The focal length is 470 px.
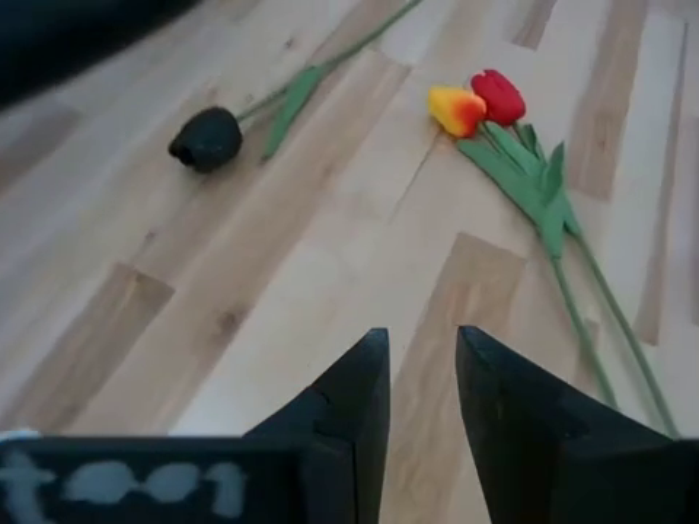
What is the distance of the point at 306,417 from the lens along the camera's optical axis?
0.07 m

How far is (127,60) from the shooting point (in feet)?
1.22

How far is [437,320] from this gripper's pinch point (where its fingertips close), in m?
0.16

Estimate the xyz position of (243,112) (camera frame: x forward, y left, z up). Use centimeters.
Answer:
(34.8, 7.6, 10.8)

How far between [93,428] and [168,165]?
16.7 centimetres

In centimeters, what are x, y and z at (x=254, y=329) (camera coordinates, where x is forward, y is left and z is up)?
(25.9, 5.1, -3.7)

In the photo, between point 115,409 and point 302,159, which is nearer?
point 115,409

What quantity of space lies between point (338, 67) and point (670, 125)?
0.912 feet

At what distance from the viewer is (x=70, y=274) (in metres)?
0.27

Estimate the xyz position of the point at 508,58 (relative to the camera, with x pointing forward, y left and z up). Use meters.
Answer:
(0.404, -0.140, 0.178)

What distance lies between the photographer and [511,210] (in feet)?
1.03

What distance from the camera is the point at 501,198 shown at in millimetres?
318

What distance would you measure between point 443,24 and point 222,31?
0.637 feet

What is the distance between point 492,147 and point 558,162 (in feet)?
0.15

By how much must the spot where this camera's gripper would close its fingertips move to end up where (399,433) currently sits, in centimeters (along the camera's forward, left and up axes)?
(12.5, -0.7, -6.5)

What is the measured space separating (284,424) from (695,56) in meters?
0.54

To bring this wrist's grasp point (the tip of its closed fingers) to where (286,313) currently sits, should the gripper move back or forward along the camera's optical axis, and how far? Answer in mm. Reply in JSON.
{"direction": "forward", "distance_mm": 157}

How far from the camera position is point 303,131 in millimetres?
342

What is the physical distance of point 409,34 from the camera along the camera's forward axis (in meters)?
0.41

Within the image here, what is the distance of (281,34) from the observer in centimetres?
40.1

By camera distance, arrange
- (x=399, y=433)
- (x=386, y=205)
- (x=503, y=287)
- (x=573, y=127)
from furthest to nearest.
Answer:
(x=573, y=127) → (x=386, y=205) → (x=503, y=287) → (x=399, y=433)

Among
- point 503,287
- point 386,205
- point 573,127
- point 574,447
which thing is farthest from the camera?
point 573,127

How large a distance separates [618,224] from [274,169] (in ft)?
0.78

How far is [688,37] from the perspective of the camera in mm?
443

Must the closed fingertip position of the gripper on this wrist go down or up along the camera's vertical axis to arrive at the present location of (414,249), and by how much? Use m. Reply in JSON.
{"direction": "up", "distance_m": 0.028}

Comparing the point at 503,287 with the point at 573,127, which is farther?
the point at 573,127

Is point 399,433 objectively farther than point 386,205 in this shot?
No
